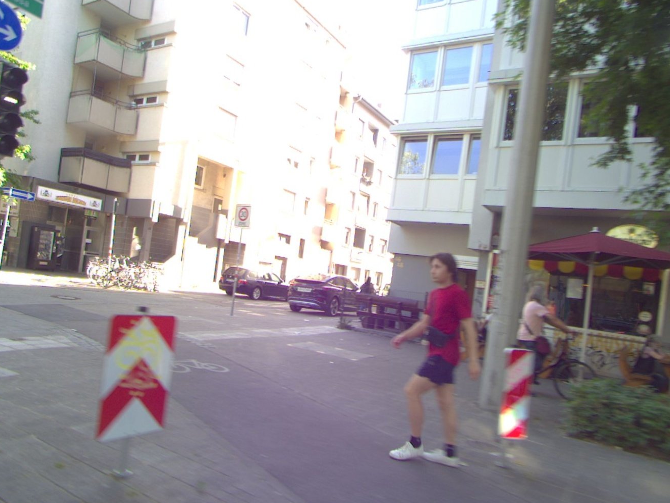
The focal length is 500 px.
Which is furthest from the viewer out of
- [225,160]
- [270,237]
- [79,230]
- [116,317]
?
[270,237]

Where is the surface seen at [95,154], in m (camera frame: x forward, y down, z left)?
(22.61, -4.27, 11.02)

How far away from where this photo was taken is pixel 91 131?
2409 centimetres

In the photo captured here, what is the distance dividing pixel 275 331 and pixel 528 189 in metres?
7.29

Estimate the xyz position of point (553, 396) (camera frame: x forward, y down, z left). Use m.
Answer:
(8.53, 2.32, -3.62)

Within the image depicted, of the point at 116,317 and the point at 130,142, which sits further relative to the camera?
the point at 130,142

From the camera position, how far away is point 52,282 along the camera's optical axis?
1743 cm

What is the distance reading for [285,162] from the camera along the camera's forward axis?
1252 inches

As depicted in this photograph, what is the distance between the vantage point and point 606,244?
936cm

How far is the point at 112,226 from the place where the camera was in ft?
78.7

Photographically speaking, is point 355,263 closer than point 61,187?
No

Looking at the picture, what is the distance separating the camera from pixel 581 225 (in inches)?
464

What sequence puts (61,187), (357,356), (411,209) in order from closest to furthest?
(357,356) → (411,209) → (61,187)

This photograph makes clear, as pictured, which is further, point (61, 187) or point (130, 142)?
point (130, 142)

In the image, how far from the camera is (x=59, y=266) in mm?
23039

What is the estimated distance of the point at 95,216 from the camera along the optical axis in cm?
2297

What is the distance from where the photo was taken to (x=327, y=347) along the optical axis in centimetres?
1034

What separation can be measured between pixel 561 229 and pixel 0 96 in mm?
11154

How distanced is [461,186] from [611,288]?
7.13 meters

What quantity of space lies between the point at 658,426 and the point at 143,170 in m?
22.3

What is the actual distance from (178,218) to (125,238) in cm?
267

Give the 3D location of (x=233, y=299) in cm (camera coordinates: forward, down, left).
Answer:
(2230, 209, 460)

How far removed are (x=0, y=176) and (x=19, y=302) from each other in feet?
30.5
